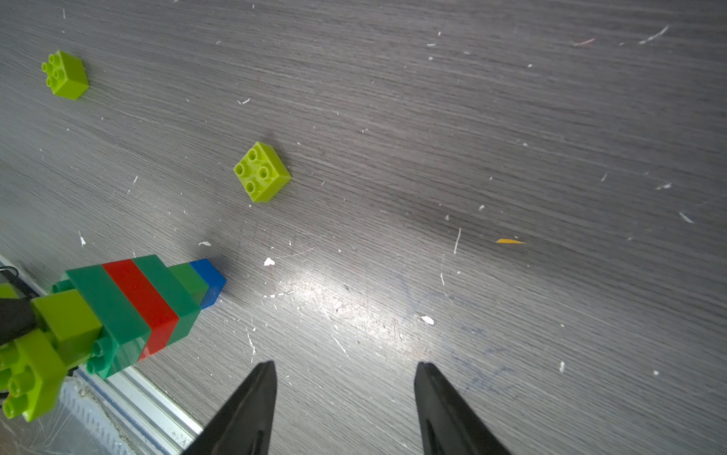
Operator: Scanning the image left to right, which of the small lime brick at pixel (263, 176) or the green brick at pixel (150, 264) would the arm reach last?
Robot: the small lime brick
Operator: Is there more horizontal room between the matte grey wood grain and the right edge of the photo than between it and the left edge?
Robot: no
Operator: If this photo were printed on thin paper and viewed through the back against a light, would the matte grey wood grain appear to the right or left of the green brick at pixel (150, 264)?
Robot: left
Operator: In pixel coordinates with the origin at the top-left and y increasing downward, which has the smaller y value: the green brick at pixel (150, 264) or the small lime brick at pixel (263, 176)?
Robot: the small lime brick
